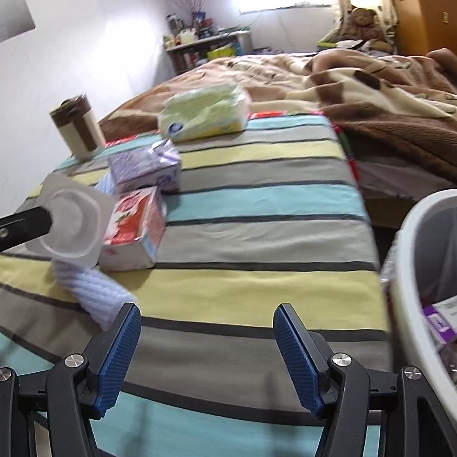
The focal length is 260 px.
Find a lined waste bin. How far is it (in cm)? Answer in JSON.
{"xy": [410, 234], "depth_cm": 15.0}
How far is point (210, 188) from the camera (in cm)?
27.2
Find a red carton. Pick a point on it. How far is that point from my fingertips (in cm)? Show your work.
Where the fingertips would meet: pixel (206, 315), depth ≈ 12.9 cm
Red carton: pixel (137, 230), depth ≈ 20.0 cm
Forward = object depth - fingertip depth = 20.0 - 12.9 = 7.1 cm
Right of the fingertips ≈ -5.4 cm
Down from the fingertips ≈ -4.7 cm
Total distance = √(forward² + right² + down²) = √(7.1² + (-5.4)² + (-4.7)²) = 10.1 cm
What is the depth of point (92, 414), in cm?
6.0
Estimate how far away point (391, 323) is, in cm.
12.6
